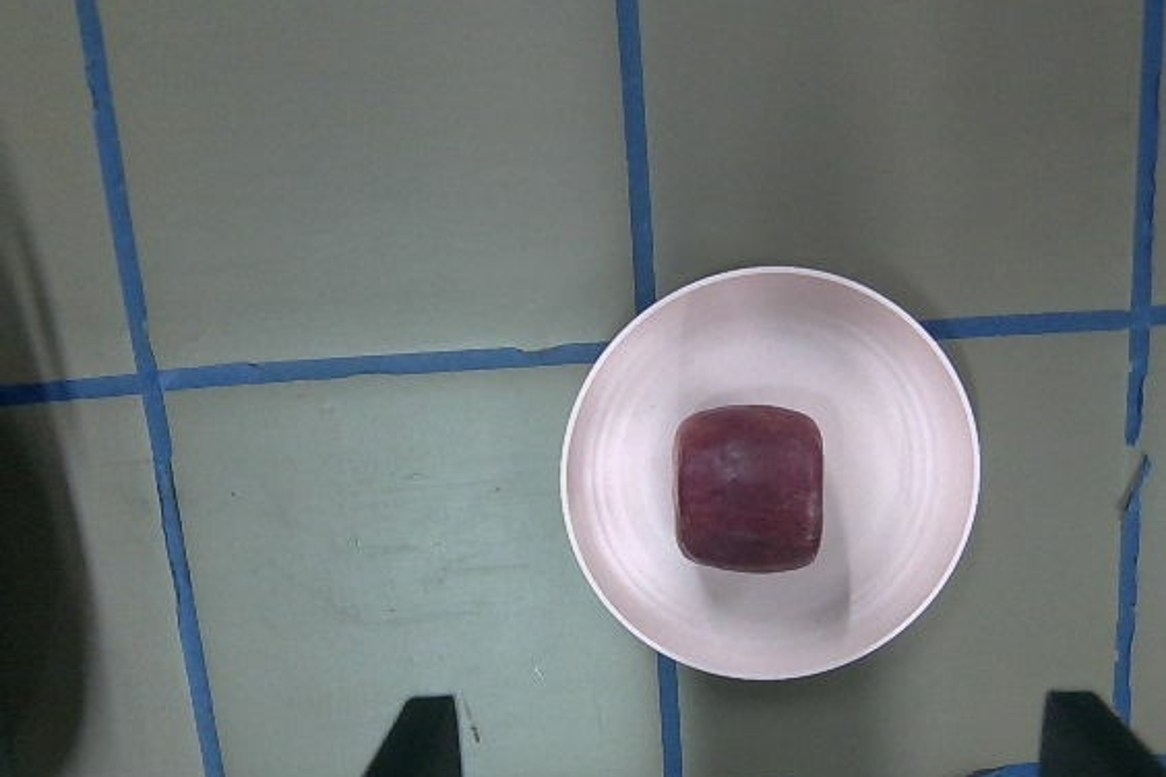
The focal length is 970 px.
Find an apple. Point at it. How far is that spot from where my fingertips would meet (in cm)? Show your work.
Where the fingertips would meet: at (747, 718), depth ≈ 15.9 cm
Apple: at (749, 486), depth ≈ 39.8 cm
Forward = object depth − fingertip depth = 39.8 − 15.9 = 23.9 cm
Right of the fingertips ≈ 1.8 cm
Down from the fingertips ≈ -3.8 cm
Total distance = √(forward² + right² + down²) = √(23.9² + 1.8² + (-3.8)²) = 24.3 cm
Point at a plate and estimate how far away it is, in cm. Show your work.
Position in the image: (623, 561)
Edge pixels: (561, 474), (980, 474)
Apparent size = 980 − 561 = 419 px
Real size ≈ 19.5 cm
Distance from the camera = focal length × real size ÷ apparent size = 970 × 19.5 ÷ 419 = 45.1 cm
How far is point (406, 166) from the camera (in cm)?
44.0
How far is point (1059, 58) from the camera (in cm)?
43.9
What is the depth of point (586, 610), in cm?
48.7
